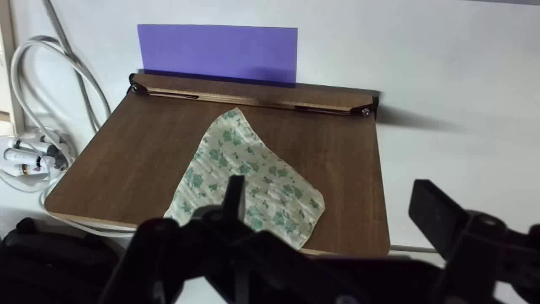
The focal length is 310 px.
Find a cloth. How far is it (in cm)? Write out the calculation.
Pixel: (284, 199)
Endpoints: (193, 158), (316, 221)
Size in the image = √((316 − 193)² + (221 − 158)²) = 138 px
True size ≈ 16.0 cm
Distance = focal length × true size / size in the image = 310 × 16.0 / 138 = 35.9 cm
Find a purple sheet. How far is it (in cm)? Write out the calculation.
Pixel: (237, 52)
Endpoints: (141, 50), (296, 55)
Size in the image = √((296 − 141)² + (55 − 50)²) = 155 px
True size ≈ 25.8 cm
Distance = focal length × true size / size in the image = 310 × 25.8 / 155 = 51.6 cm
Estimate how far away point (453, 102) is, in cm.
49.1
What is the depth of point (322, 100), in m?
0.47
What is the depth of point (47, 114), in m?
0.59
